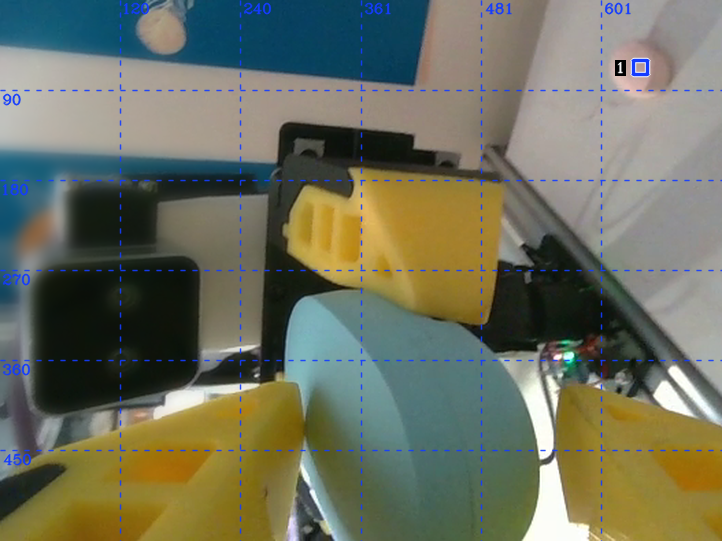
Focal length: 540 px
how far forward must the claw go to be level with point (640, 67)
roughly 15.6 in
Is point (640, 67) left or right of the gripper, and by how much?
7.1 in right
